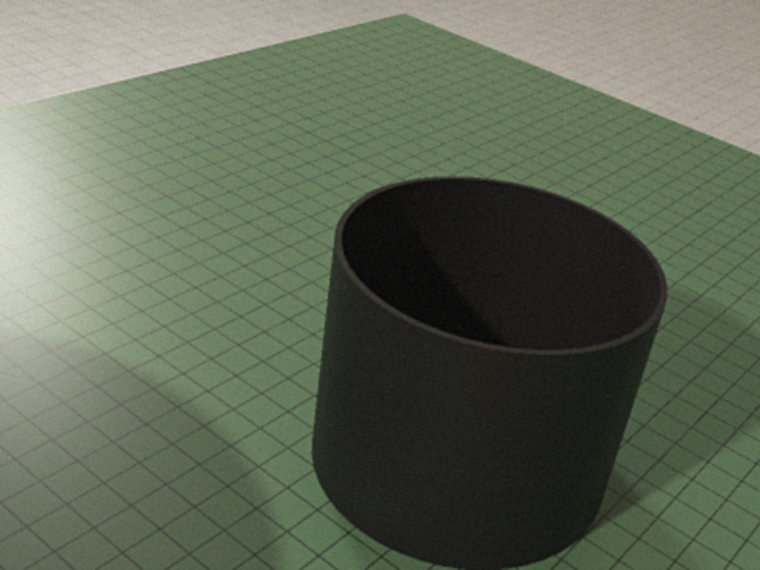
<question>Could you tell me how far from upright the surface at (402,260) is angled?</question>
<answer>0 deg.</answer>
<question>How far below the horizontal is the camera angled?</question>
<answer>32 deg.</answer>
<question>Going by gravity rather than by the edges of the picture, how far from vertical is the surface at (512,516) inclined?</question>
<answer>0 deg.</answer>
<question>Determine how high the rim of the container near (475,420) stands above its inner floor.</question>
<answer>6.2 cm.</answer>
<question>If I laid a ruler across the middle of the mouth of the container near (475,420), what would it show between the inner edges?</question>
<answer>7.7 cm.</answer>
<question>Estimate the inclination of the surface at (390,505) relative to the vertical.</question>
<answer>0 deg.</answer>
